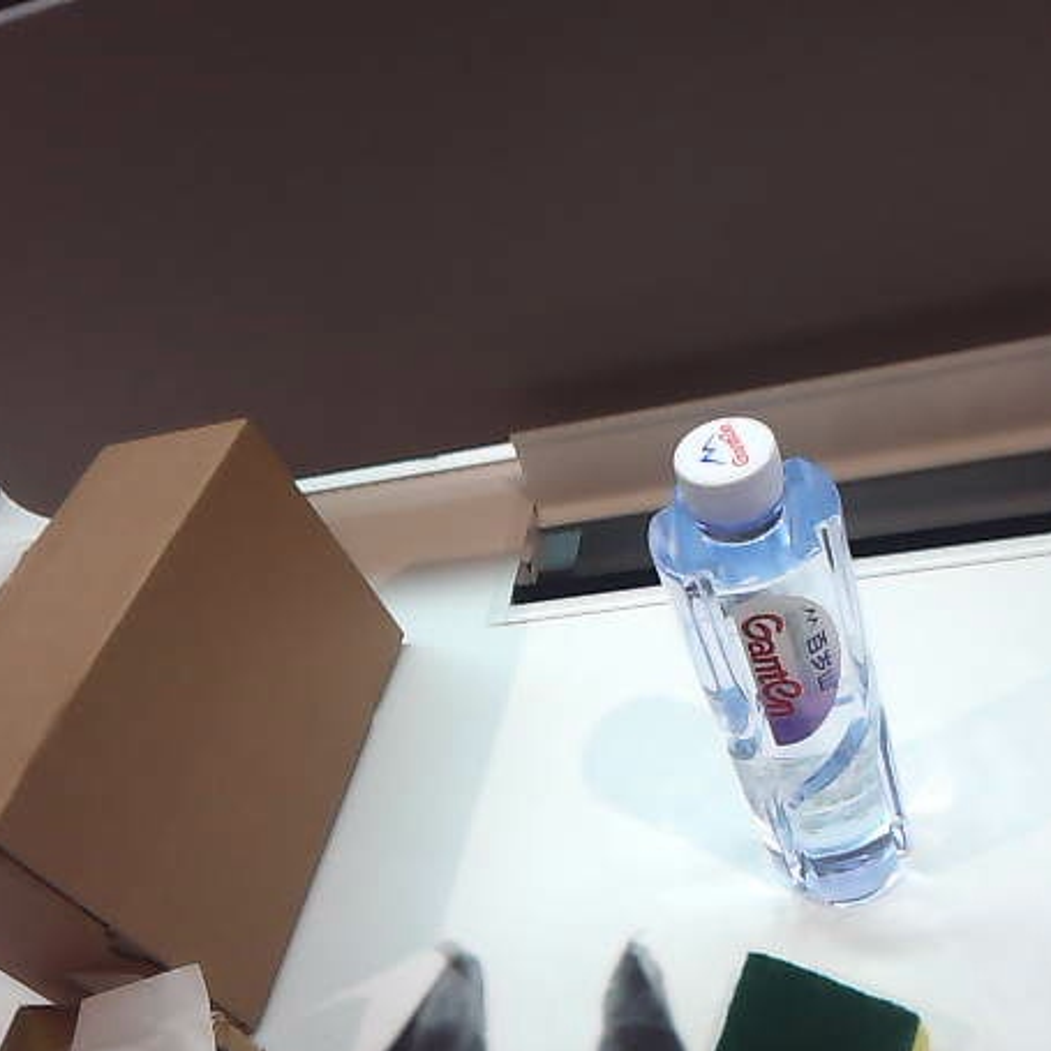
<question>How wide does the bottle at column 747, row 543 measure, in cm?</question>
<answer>5.7 cm.</answer>
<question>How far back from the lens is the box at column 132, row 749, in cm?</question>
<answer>42.9 cm.</answer>
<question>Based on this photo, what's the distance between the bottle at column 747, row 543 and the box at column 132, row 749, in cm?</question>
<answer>27.7 cm.</answer>
